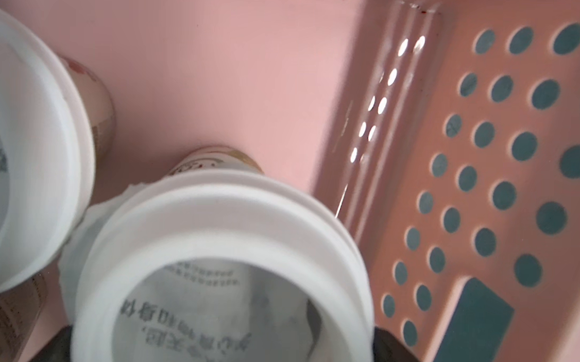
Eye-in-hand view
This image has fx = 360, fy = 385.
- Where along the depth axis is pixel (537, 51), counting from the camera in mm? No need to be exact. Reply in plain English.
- In this image, the depth of pixel (537, 51) is roughly 111 millimeters.
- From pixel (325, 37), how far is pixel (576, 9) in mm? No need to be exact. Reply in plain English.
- Measured in 3D, the distance from pixel (325, 37) to pixel (576, 9) is 73 millimeters.
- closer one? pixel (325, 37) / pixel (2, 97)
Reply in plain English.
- In this photo, of pixel (325, 37) and pixel (2, 97), the one closer to the camera is pixel (2, 97).
